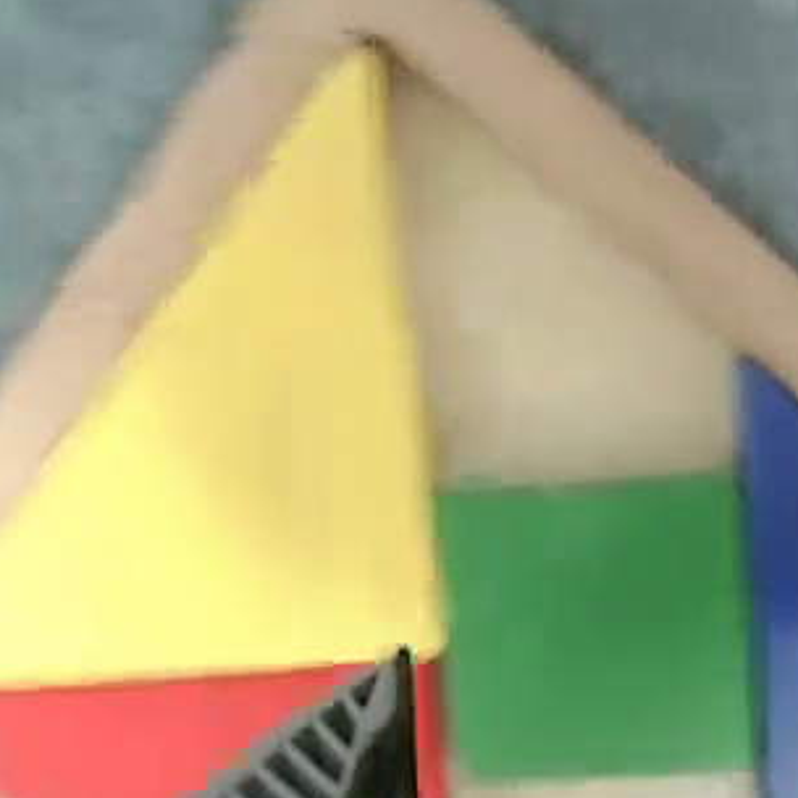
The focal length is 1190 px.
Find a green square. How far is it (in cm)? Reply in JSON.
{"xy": [599, 597], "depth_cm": 13.0}
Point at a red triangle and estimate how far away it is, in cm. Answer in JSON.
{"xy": [90, 762], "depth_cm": 14.2}
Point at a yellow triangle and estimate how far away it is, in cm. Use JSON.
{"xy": [232, 513], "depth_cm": 13.2}
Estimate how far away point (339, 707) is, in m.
0.112
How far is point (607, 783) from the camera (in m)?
0.139
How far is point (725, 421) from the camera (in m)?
0.126
